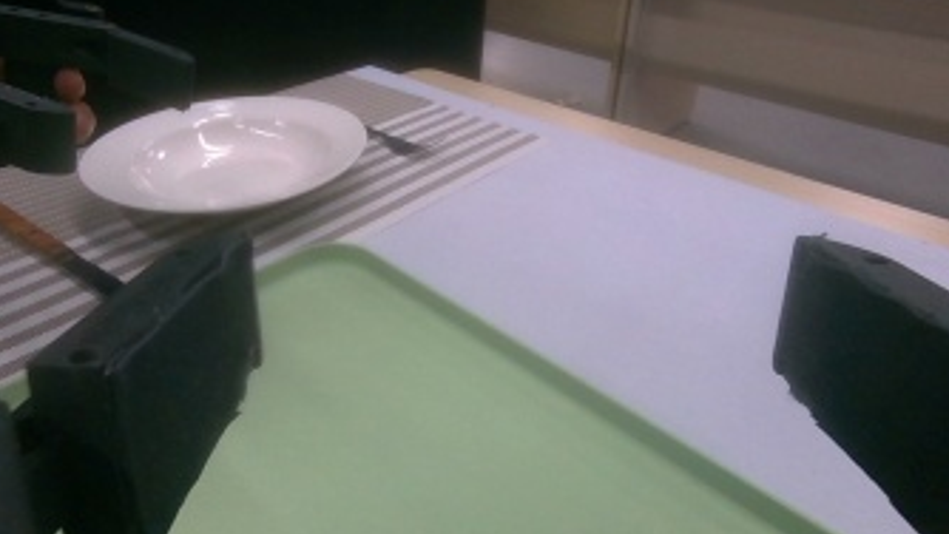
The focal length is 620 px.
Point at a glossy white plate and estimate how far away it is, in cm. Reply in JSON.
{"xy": [231, 154], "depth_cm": 52.5}
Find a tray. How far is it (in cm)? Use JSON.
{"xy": [416, 444], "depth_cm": 28.3}
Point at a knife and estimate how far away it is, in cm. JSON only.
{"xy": [1, 217], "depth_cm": 44.5}
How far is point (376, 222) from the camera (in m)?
0.458
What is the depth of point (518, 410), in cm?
30.2
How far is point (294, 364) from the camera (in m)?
0.325
